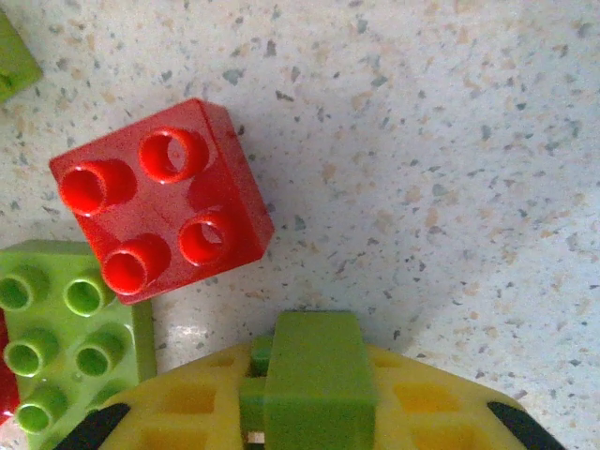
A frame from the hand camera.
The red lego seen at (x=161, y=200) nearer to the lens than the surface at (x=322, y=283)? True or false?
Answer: true
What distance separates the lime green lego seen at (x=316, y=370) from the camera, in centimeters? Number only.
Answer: 6.9
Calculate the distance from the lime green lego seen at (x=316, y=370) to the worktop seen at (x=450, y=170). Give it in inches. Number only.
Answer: 2.1
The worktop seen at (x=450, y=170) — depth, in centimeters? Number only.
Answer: 8.3
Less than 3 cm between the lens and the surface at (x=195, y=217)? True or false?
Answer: false
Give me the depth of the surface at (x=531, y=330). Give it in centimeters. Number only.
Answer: 9.1
